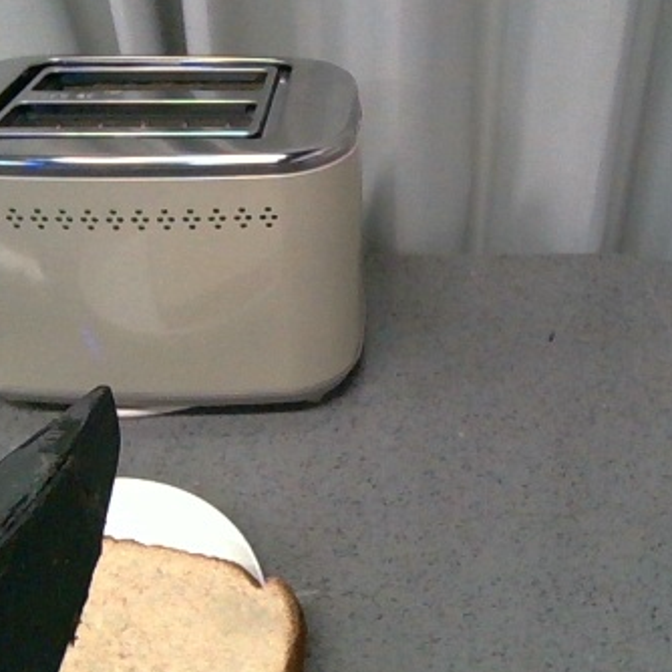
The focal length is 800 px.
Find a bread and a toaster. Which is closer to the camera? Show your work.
Bread: at (180, 648), depth ≈ 34.4 cm
Toaster: at (153, 260), depth ≈ 42.8 cm
Compare the depths: 34.4 < 42.8
Closer: bread
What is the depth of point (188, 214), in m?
0.41
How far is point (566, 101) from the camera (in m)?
0.61
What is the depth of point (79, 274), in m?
0.43
